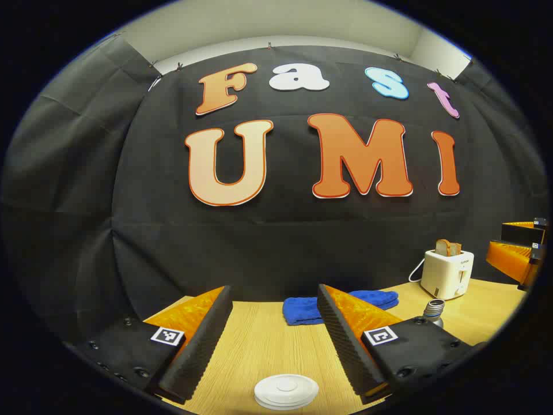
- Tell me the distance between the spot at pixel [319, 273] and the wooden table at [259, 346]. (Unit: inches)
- 12.8 in.
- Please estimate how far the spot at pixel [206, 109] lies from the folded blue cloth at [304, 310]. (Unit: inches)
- 34.3 in.
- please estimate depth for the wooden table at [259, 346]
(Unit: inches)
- 12.5 in.
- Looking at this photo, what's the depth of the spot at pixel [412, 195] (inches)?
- 20.4 in.
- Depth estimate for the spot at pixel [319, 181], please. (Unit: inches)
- 21.2 in.
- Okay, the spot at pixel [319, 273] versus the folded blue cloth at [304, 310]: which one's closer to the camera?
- The folded blue cloth at [304, 310].
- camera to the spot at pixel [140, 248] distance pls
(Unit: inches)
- 21.3 in.
